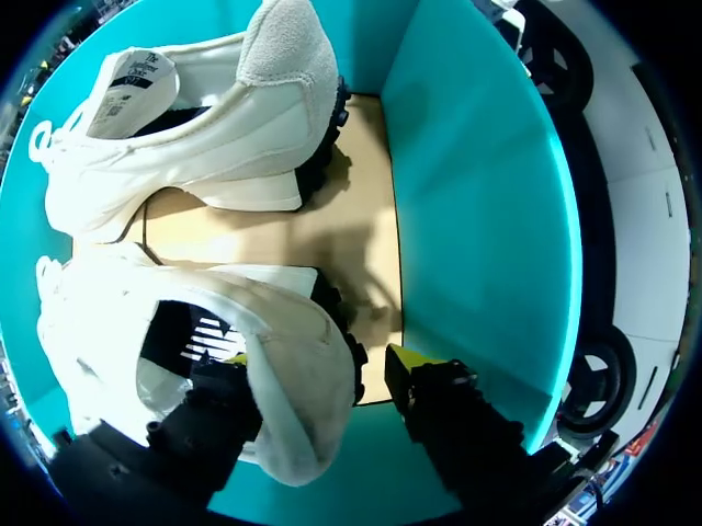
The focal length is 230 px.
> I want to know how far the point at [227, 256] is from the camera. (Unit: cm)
15.3 centimeters.
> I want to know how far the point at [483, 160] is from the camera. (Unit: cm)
7.4 centimeters.
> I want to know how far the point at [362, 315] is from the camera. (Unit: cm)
16.6 centimeters.
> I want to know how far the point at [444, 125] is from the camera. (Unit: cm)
9.4 centimeters.
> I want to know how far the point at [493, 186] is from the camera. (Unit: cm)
7.2 centimeters.
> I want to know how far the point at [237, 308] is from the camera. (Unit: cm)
7.0 centimeters.
